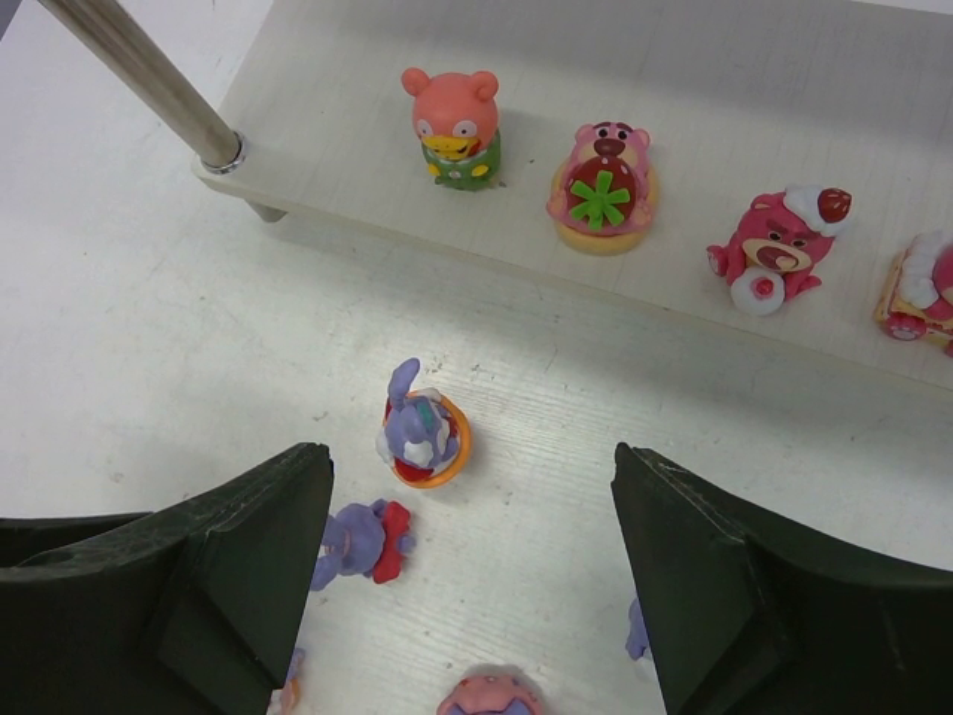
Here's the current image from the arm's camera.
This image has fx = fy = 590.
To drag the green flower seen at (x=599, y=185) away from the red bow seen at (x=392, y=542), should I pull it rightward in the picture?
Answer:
yes
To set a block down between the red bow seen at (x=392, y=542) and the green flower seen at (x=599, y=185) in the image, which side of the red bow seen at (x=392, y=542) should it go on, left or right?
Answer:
right
